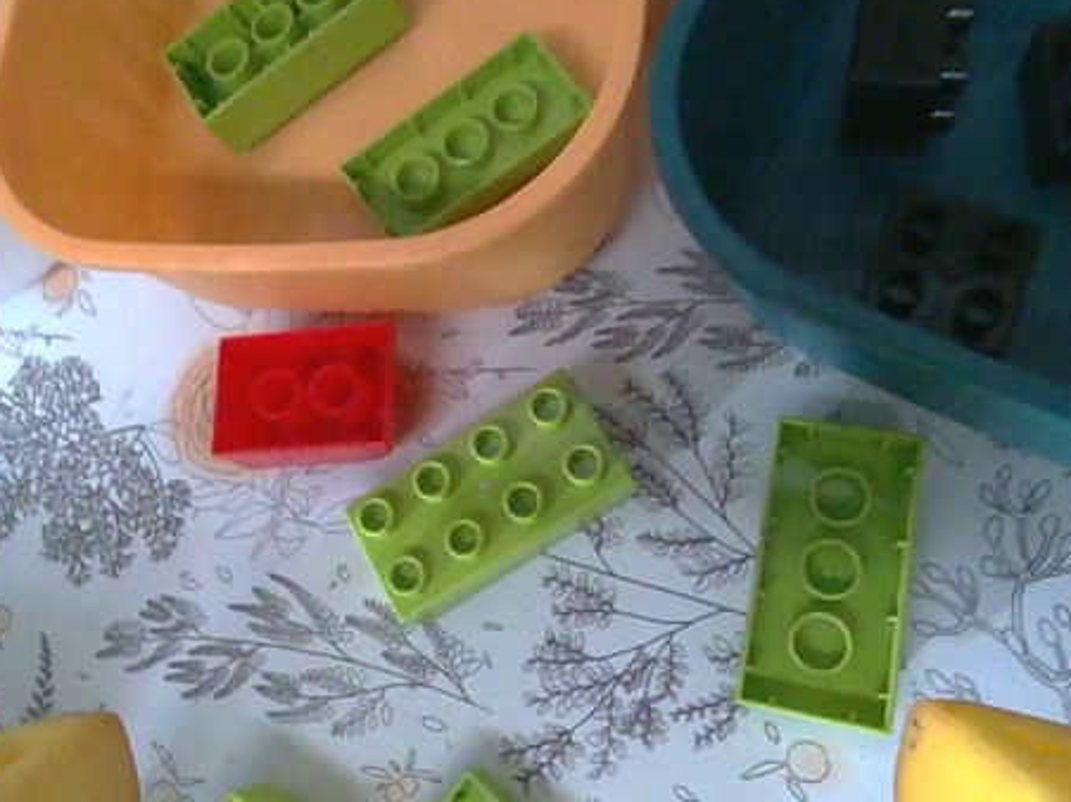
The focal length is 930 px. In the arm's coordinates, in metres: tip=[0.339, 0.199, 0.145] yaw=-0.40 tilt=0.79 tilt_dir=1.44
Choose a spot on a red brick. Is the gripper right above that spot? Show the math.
Red brick: pixel (307, 390)
Spot straight below the gripper: (662, 722)
Gap right in the image ≈ -0.080 m
Gap up in the image ≈ 0.080 m
Image right, in the arm's axes = (cos(yaw), sin(yaw)) = (cos(-0.40), sin(-0.40)) = (0.921, -0.389)
Image up, in the arm's axes = (-sin(yaw), cos(yaw)) = (0.389, 0.921)
Move = gap right * image right + gap up * image up = -0.080 * (0.921, -0.389) + 0.080 * (0.389, 0.921) = (-0.043, 0.105) m
New position = tip + move = (0.339, 0.199) + (-0.043, 0.105) = (0.296, 0.304) m
Distance to move = sqrt((-0.043)^2 + 0.105^2) = 0.113 m
Lined up (within 0.02 m)? 0.113 >= 0.02, so no
